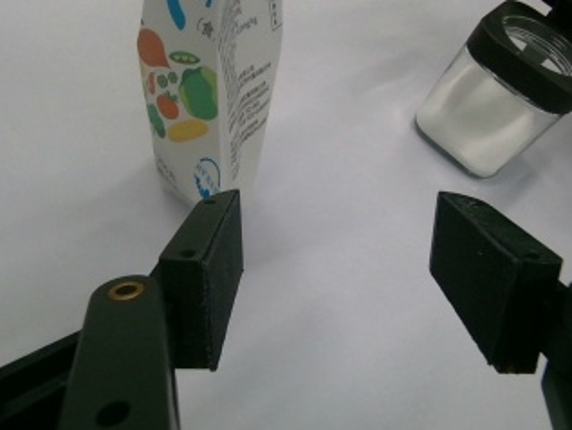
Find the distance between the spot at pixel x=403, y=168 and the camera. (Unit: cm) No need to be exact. The depth is 26 cm.
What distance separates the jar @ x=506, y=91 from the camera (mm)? Roughly 219 mm from the viewpoint.
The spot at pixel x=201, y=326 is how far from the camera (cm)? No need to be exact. I'd estimate 8 cm.
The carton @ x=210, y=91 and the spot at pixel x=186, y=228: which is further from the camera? the carton @ x=210, y=91
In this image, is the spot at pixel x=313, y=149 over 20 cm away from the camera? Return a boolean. true
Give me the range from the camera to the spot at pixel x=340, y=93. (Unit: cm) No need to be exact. Somewhere near 28 cm.
